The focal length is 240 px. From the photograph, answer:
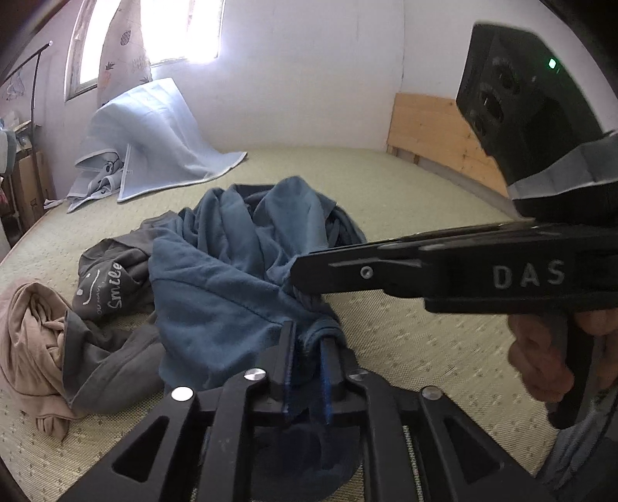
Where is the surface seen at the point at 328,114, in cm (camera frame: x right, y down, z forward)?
(13.9, -88.1, 115.7)

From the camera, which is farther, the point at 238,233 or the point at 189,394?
the point at 238,233

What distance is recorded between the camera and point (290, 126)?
1138 mm

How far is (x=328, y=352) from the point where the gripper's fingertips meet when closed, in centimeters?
4.2

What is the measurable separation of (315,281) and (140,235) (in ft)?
1.00

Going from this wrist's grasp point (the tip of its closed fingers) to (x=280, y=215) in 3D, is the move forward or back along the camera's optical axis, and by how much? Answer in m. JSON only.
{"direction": "forward", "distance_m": 0.131}

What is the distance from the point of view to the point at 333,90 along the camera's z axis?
1074mm

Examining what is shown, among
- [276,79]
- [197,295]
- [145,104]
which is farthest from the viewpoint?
[276,79]

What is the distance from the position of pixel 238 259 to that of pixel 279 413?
166 millimetres

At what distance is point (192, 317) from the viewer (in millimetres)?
131

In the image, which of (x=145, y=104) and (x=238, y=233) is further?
(x=145, y=104)

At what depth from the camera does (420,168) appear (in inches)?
43.29

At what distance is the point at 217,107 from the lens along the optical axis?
949 mm

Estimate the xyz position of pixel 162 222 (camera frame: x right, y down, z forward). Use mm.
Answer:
(-285, -90, 408)

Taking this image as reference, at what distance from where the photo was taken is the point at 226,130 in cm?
103.9

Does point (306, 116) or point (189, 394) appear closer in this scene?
point (189, 394)

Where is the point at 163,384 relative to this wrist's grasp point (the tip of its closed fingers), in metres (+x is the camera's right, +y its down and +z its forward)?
(-0.129, 0.071, 0.039)

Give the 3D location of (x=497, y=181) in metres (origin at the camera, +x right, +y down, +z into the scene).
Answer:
(0.839, -0.376, 0.727)

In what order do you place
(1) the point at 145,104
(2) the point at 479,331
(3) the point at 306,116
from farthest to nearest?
1. (3) the point at 306,116
2. (1) the point at 145,104
3. (2) the point at 479,331

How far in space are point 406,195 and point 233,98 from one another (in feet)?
3.21

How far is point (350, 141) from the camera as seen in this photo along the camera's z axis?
50.96 inches

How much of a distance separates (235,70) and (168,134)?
603mm

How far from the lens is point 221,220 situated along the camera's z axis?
0.24 meters

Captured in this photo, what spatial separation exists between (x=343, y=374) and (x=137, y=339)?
207 mm

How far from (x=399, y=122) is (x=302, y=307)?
1.55m

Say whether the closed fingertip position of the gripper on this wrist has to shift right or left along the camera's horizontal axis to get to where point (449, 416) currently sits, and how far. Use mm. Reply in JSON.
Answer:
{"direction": "right", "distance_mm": 41}

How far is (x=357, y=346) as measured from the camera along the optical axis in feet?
0.77
